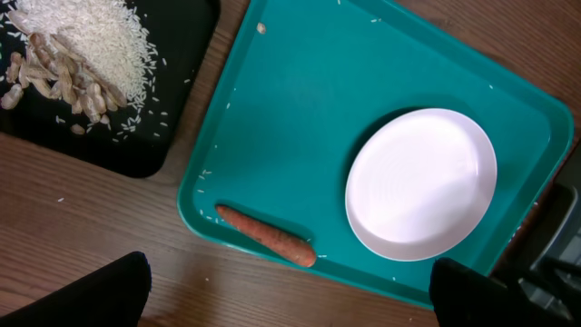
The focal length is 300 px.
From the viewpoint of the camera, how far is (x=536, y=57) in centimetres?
33.8

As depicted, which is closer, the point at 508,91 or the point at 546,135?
the point at 508,91

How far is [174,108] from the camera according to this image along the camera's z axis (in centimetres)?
29.5

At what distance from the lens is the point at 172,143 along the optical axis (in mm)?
307

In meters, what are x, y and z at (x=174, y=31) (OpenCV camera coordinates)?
(-0.110, -0.125, 0.276)

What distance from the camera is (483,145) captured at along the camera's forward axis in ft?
1.14

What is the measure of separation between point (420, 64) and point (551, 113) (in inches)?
7.07

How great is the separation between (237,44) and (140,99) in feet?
0.36

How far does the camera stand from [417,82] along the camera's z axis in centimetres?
32.2

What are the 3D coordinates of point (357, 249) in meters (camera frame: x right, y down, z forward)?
(0.083, 0.107, 0.371)

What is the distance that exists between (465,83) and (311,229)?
0.797 ft

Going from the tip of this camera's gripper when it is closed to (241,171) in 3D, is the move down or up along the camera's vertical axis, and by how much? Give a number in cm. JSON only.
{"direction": "up", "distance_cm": 2.6}

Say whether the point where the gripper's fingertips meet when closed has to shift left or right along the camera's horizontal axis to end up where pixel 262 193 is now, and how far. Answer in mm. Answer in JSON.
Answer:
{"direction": "left", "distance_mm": 31}

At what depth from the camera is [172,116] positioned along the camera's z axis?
0.973 ft

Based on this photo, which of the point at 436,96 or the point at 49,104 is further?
the point at 436,96

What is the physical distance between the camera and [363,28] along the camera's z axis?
299mm

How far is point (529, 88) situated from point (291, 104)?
0.27m

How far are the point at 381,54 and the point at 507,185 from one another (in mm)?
244

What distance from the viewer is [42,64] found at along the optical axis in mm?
259

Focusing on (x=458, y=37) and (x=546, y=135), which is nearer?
(x=458, y=37)

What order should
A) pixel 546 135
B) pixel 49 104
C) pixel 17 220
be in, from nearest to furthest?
1. pixel 49 104
2. pixel 17 220
3. pixel 546 135

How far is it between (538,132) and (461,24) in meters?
0.17

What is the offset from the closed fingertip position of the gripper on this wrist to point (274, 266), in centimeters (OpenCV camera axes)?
(-2.0, 9.3, 27.0)

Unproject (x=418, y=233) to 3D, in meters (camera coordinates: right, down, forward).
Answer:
(0.163, 0.089, 0.377)

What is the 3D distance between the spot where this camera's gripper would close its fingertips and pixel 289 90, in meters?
0.24

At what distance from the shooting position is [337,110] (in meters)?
0.32

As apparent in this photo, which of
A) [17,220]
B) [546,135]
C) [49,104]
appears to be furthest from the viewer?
[546,135]
